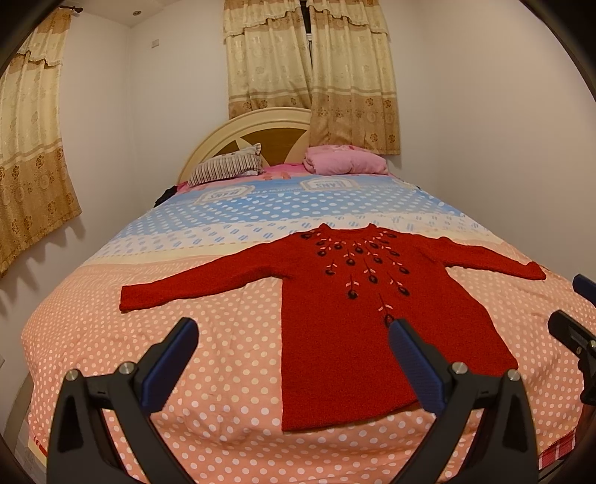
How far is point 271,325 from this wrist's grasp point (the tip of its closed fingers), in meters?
0.238

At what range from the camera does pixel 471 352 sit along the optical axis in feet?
0.772

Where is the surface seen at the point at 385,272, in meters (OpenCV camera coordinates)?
(0.196, 0.037, 0.444)

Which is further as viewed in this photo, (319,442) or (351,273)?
(351,273)

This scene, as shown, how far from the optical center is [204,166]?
1.652 m

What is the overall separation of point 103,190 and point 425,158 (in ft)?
9.902

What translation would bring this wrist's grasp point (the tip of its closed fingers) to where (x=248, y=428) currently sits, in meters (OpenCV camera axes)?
(-0.051, 0.175, 0.082)

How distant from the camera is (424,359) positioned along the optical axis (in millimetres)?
72

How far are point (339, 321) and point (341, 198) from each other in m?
0.710

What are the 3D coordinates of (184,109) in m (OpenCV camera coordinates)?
(-1.018, -1.378, 1.671)

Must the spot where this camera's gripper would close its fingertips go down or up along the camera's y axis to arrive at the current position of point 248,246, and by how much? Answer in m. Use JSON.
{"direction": "up", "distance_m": 0.057}

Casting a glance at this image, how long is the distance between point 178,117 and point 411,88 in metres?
2.239

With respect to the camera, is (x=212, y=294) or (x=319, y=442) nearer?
(x=319, y=442)

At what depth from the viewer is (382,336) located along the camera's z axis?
0.981 ft

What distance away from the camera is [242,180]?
1.531 meters

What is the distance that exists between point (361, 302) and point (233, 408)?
25.9 centimetres

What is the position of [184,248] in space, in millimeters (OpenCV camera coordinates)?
(-322, -18, 635)

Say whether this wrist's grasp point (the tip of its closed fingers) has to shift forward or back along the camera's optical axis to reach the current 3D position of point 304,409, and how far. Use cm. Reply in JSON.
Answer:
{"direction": "forward", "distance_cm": 9.2}

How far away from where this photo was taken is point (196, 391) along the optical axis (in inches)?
9.82

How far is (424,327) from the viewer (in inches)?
11.71

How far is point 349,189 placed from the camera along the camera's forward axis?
3.614ft

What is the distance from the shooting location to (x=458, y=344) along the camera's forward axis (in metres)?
0.254

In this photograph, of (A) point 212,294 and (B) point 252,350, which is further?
(A) point 212,294

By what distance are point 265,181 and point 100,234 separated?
1.479 m

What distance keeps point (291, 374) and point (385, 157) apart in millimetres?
2143

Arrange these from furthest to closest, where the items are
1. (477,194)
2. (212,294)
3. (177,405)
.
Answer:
(477,194), (212,294), (177,405)

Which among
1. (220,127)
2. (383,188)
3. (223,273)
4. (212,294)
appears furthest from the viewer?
(220,127)
